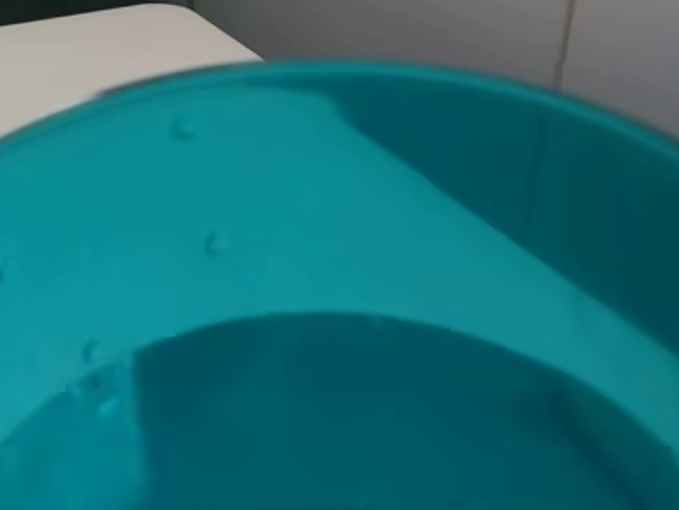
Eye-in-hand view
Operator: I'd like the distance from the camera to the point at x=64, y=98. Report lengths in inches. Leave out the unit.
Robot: 20.5
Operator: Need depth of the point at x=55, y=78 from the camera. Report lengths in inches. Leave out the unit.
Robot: 21.2
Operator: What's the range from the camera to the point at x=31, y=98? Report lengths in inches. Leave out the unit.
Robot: 20.4
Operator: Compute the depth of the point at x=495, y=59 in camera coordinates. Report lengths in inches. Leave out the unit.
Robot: 21.9
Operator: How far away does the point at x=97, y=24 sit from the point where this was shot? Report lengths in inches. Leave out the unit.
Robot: 23.4
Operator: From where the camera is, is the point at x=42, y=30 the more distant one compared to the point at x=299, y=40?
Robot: No
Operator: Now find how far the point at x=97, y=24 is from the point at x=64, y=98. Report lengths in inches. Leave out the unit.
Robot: 3.6
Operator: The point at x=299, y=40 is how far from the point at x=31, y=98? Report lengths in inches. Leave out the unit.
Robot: 8.4
